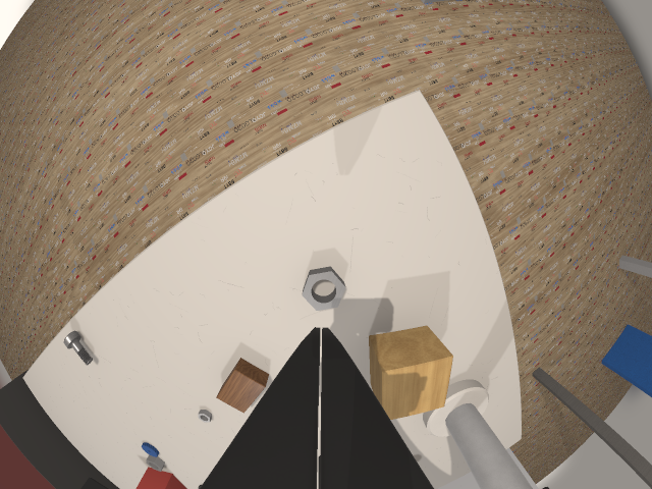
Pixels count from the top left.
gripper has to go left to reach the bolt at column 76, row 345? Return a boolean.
True
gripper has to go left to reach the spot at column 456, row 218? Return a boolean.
False
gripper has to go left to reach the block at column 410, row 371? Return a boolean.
False
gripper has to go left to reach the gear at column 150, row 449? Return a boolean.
True
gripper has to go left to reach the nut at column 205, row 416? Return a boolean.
True
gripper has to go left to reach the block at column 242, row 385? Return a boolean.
True
